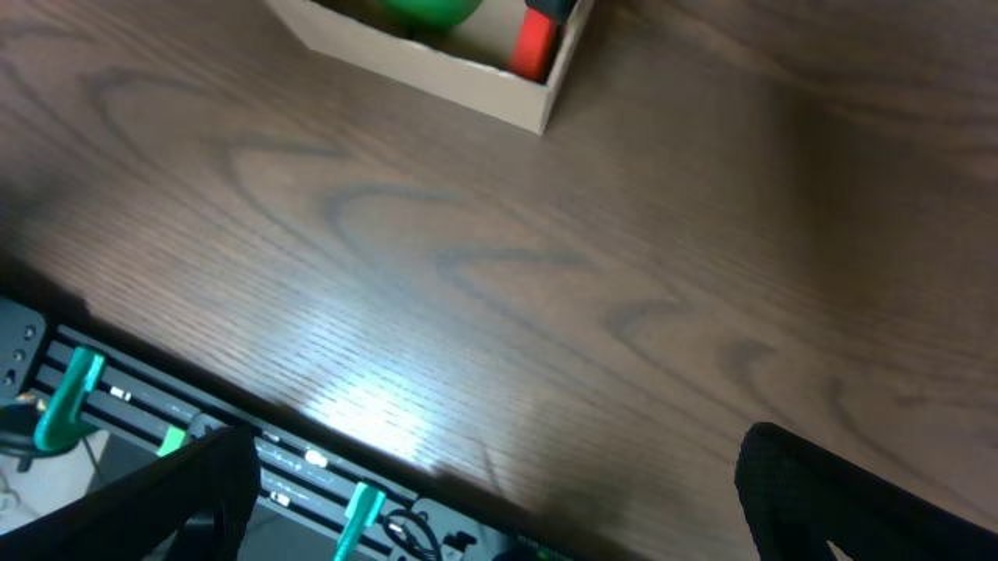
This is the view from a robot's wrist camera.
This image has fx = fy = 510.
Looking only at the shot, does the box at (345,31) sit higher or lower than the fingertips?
Higher
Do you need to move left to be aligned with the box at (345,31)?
Yes
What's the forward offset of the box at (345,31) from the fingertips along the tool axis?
274 millimetres
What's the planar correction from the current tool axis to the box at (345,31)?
94 millimetres to the left, 81 millimetres up
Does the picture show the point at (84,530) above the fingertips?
No
